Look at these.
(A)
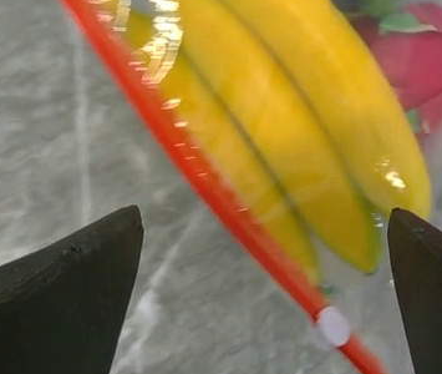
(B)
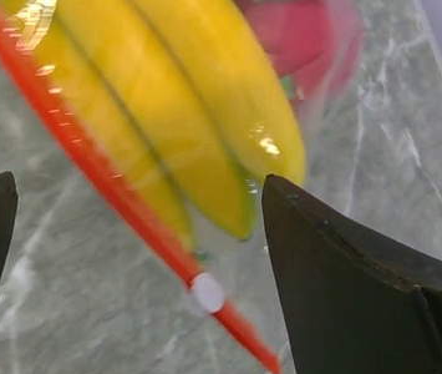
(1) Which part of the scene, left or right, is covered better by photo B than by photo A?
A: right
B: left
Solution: A: right
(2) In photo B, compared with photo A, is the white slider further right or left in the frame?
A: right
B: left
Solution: B: left
